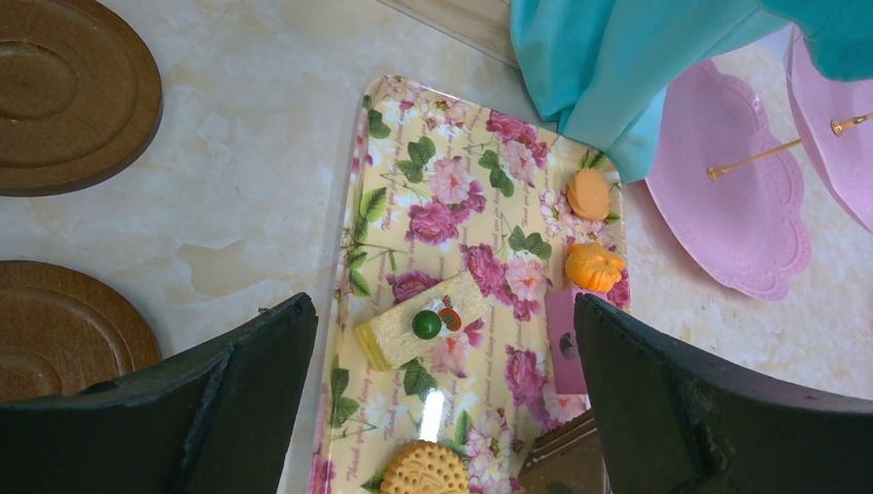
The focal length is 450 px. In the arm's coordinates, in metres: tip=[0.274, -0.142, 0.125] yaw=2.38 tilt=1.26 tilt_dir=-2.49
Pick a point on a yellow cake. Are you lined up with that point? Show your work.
Yellow cake: pixel (417, 327)
Spot straight below the gripper: (369, 338)
Offset right in the picture ≈ 0.019 m
Offset up in the picture ≈ 0.004 m
Picture right, in the arm's axes = (cos(yaw), sin(yaw)) = (cos(2.38), sin(2.38)) = (-0.724, 0.690)
Picture up, in the arm's axes = (-sin(yaw), cos(yaw)) = (-0.690, -0.724)
Move = offset right * picture right + offset up * picture up = 0.019 * (-0.724, 0.690) + 0.004 * (-0.690, -0.724) = (-0.017, 0.010) m
Target = tip + move = (0.274, -0.142) + (-0.017, 0.010) = (0.257, -0.132) m
Length of the move = sqrt((-0.017)^2 + 0.010^2) = 0.01972 m
Lined up (within 0.02 m)? 0.01972 < 0.02, so yes
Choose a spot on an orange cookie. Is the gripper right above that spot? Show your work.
Orange cookie: pixel (588, 193)
Spot straight below the gripper: (369, 338)
Offset right in the picture ≈ 0.163 m
Offset up in the picture ≈ 0.118 m
Picture right, in the arm's axes = (cos(yaw), sin(yaw)) = (cos(2.38), sin(2.38)) = (-0.724, 0.690)
Picture up, in the arm's axes = (-sin(yaw), cos(yaw)) = (-0.690, -0.724)
Move = offset right * picture right + offset up * picture up = 0.163 * (-0.724, 0.690) + 0.118 * (-0.690, -0.724) = (-0.199, 0.027) m
Target = tip + move = (0.274, -0.142) + (-0.199, 0.027) = (0.075, -0.115) m
Length of the move = sqrt((-0.199)^2 + 0.027^2) = 0.201 m
Lined up (within 0.02 m)? 0.201 >= 0.02, so no
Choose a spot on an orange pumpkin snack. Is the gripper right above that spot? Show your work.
Orange pumpkin snack: pixel (593, 266)
Spot straight below the gripper: (369, 338)
Offset right in the picture ≈ 0.146 m
Offset up in the picture ≈ 0.056 m
Picture right, in the arm's axes = (cos(yaw), sin(yaw)) = (cos(2.38), sin(2.38)) = (-0.724, 0.690)
Picture up, in the arm's axes = (-sin(yaw), cos(yaw)) = (-0.690, -0.724)
Move = offset right * picture right + offset up * picture up = 0.146 * (-0.724, 0.690) + 0.056 * (-0.690, -0.724) = (-0.144, 0.060) m
Target = tip + move = (0.274, -0.142) + (-0.144, 0.060) = (0.130, -0.082) m
Length of the move = sqrt((-0.144)^2 + 0.060^2) = 0.156 m
Lined up (within 0.02 m)? 0.156 >= 0.02, so no
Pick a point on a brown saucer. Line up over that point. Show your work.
Brown saucer: pixel (62, 98)
Spot straight below the gripper: (369, 338)
Offset right in the picture ≈ -0.151 m
Offset up in the picture ≈ 0.105 m
Picture right, in the arm's axes = (cos(yaw), sin(yaw)) = (cos(2.38), sin(2.38)) = (-0.724, 0.690)
Picture up, in the arm's axes = (-sin(yaw), cos(yaw)) = (-0.690, -0.724)
Move = offset right * picture right + offset up * picture up = -0.151 * (-0.724, 0.690) + 0.105 * (-0.690, -0.724) = (0.037, -0.180) m
Target = tip + move = (0.274, -0.142) + (0.037, -0.180) = (0.311, -0.322) m
Length of the move = sqrt(0.037^2 + (-0.180)^2) = 0.184 m
Lined up already (within 0.02 m)? 0.184 >= 0.02, so no
